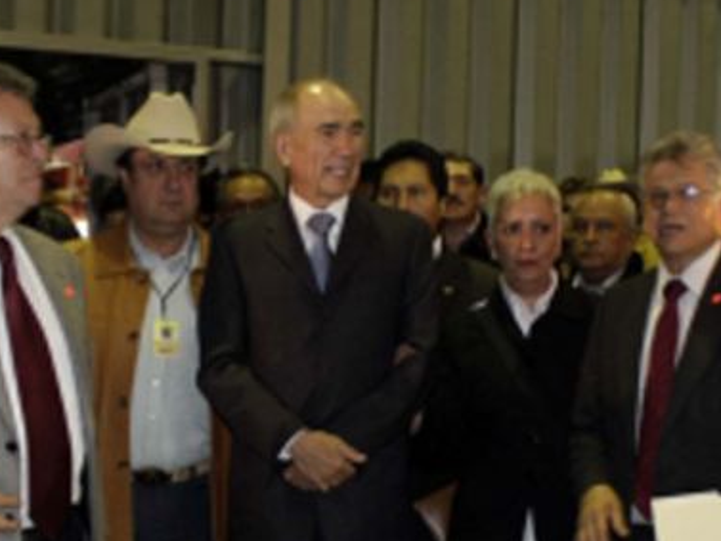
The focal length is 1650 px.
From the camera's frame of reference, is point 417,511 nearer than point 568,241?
Yes

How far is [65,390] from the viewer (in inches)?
127

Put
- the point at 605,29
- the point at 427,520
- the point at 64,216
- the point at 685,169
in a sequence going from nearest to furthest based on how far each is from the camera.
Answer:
1. the point at 685,169
2. the point at 427,520
3. the point at 64,216
4. the point at 605,29

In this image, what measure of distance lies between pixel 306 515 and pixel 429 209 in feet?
5.08

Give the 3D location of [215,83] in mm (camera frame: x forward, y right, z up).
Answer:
(8682, -763, 983)

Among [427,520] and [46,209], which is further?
[46,209]

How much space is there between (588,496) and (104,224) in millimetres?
2739

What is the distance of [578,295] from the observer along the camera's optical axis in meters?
4.51

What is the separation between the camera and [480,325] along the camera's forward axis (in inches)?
176

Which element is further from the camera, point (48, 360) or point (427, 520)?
point (427, 520)

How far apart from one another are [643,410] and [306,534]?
0.85 metres

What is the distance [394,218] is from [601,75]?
641 centimetres

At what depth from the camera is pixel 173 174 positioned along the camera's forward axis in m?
4.53

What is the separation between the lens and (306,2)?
29.1 feet

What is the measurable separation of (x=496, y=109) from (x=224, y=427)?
224 inches

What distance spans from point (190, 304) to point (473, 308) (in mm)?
773

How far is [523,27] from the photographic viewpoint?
9879 millimetres

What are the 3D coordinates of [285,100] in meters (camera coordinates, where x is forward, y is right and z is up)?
(4.15, -0.19, 0.43)

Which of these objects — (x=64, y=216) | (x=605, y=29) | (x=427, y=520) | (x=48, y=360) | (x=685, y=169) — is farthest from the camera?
(x=605, y=29)

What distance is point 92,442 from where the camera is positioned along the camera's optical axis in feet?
10.7

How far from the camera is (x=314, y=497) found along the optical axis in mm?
3911

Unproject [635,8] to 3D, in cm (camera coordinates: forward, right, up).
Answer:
(1046, 173, 165)

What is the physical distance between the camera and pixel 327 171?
4.06 m
